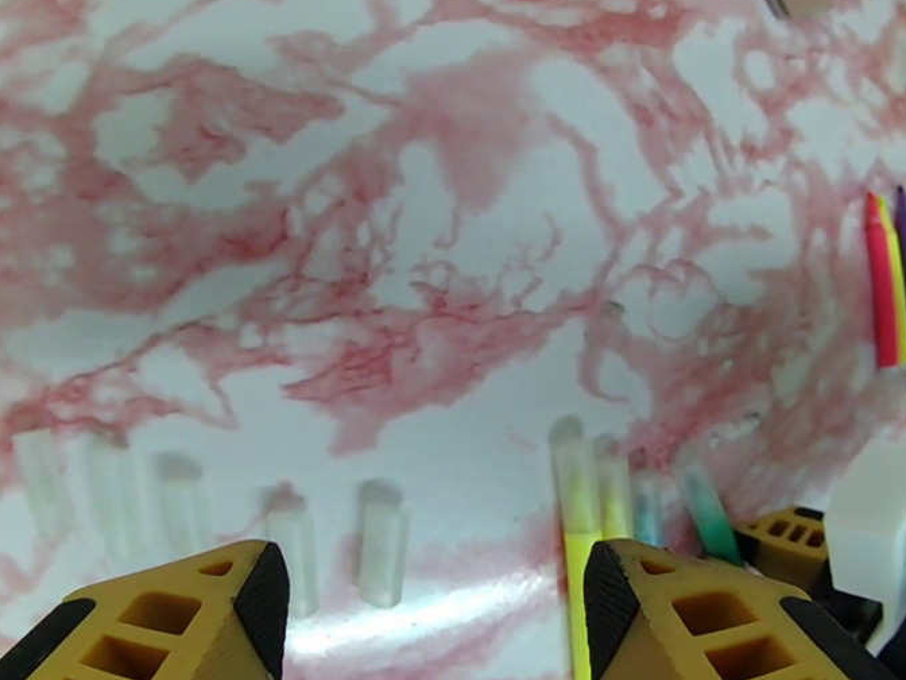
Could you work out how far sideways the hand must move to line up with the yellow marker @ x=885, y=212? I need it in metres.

right 0.308

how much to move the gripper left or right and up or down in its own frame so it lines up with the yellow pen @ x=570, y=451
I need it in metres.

right 0.049, then down 0.068

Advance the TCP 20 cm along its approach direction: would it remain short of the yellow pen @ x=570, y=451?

no

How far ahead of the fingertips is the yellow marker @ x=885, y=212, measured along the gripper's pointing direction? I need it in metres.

0.228

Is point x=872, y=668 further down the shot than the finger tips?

yes

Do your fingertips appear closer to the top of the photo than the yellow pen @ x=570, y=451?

no

